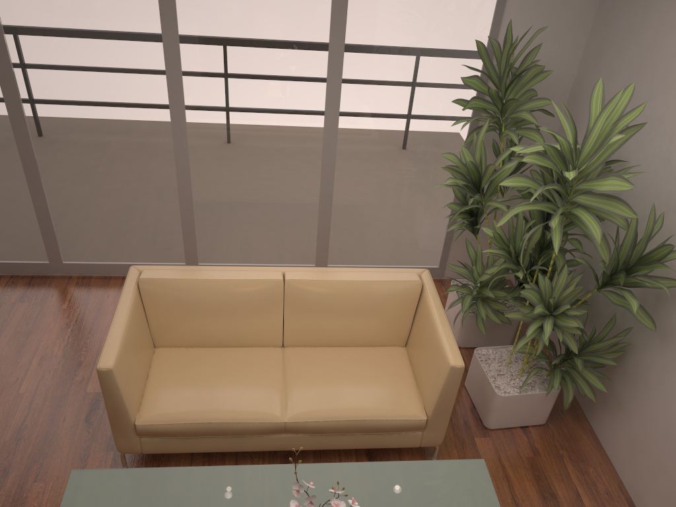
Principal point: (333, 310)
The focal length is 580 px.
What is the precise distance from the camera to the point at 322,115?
3930 mm

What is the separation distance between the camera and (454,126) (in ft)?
13.3

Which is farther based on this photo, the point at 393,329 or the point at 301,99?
the point at 301,99

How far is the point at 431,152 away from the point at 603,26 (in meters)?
1.28

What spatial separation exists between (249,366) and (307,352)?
1.19 feet

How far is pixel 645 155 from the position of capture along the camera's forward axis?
318 centimetres

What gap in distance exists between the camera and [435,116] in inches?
158

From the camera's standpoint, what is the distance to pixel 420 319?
3.38m

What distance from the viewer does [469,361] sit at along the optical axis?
4.11m

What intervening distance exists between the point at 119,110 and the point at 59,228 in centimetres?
106

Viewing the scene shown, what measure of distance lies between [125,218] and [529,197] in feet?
9.26

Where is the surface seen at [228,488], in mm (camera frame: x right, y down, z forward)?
(-457, 773, 2519)

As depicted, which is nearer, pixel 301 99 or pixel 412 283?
pixel 412 283

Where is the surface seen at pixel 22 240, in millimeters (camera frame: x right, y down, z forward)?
(-2312, -515, 4324)

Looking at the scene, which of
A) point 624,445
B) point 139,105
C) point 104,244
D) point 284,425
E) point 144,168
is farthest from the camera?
point 104,244

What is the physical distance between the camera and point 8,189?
4067mm

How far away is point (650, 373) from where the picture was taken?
10.3ft

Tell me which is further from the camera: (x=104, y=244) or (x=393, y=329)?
(x=104, y=244)

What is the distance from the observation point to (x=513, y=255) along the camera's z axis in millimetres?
3037

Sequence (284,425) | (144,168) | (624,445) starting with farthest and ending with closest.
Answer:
(144,168)
(624,445)
(284,425)

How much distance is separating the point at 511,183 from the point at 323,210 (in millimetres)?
1891

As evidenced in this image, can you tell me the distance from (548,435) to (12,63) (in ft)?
13.2

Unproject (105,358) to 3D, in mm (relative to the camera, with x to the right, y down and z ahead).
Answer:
(-1079, 230, 2750)
